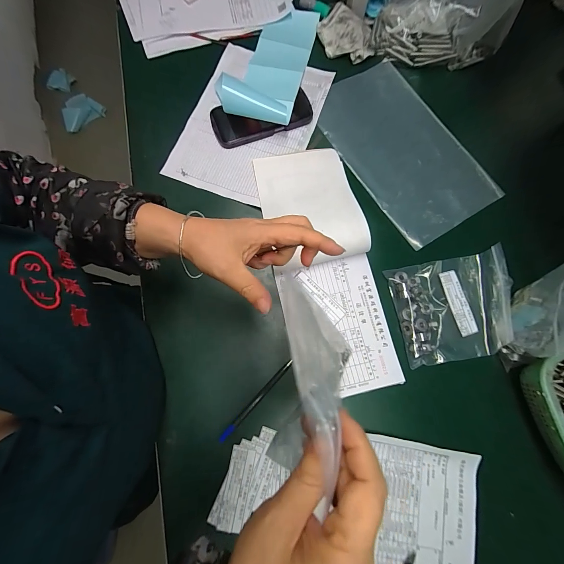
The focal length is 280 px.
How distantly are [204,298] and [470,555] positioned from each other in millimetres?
485

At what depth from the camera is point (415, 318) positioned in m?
0.411

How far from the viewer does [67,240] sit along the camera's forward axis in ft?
0.859

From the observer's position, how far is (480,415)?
0.387 metres

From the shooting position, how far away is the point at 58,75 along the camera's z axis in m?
1.430

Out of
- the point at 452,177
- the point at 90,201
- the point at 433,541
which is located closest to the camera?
the point at 90,201

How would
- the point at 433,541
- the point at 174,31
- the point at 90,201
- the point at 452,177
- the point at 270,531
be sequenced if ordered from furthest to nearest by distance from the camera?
1. the point at 174,31
2. the point at 452,177
3. the point at 433,541
4. the point at 90,201
5. the point at 270,531

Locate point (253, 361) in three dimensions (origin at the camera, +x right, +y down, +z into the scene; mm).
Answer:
(-43, 124, 439)

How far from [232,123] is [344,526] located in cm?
53.1

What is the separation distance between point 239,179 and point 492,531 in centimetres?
61.0

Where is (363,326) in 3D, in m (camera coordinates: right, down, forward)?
(0.119, 0.065, 0.413)

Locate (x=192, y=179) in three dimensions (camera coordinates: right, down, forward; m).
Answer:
(-0.147, -0.170, 0.467)

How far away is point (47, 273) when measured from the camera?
21.3 cm

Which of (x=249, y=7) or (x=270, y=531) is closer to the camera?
(x=270, y=531)

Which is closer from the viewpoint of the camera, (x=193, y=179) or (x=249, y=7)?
(x=193, y=179)

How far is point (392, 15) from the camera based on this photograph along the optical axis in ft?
1.670

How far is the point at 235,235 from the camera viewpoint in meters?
0.235

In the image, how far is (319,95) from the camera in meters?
0.511

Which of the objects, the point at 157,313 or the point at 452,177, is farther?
the point at 452,177

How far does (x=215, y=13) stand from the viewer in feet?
1.805

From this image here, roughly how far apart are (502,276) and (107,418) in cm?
49.3

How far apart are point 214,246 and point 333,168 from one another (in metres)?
0.310

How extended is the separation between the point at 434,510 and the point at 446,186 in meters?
0.473
